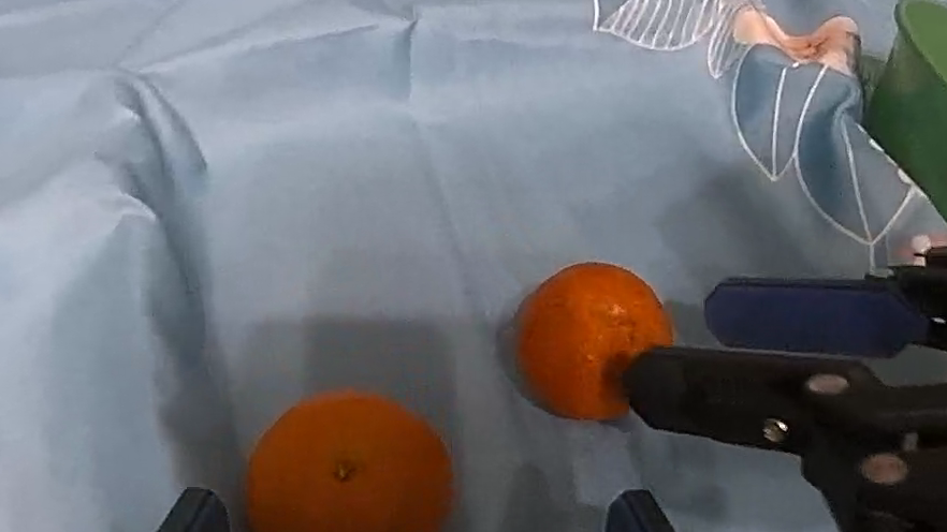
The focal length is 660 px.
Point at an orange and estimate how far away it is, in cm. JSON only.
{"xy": [348, 481], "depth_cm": 12.8}
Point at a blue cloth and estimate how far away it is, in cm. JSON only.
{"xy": [252, 74], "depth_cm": 22.1}
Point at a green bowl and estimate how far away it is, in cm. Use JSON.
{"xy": [933, 117], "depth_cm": 19.1}
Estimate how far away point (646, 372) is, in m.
0.132
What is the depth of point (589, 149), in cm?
24.3
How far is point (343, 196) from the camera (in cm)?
22.0
